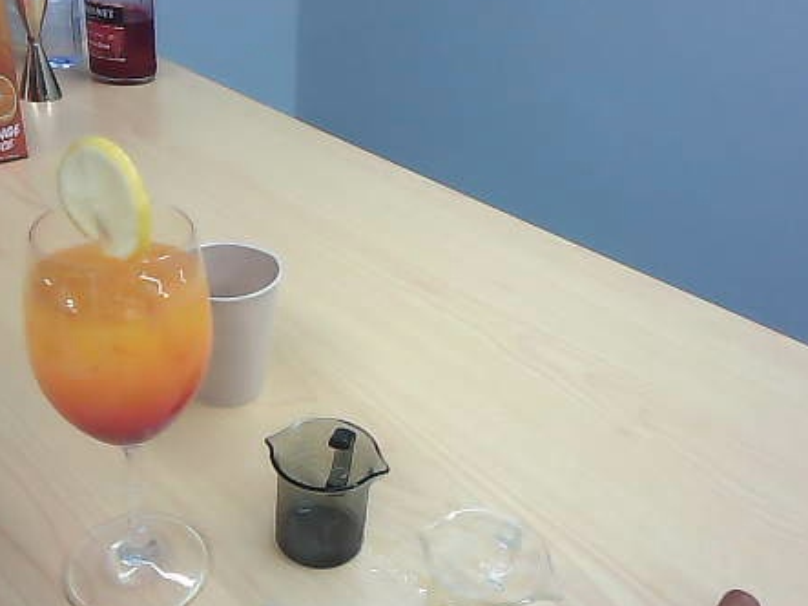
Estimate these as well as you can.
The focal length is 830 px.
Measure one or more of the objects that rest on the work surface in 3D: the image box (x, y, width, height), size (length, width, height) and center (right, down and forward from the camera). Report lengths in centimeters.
black measuring cup: [266, 418, 122, 150]; [5.5, 5.5, 6.1]; [-4.4, 10.8, 45.5] cm

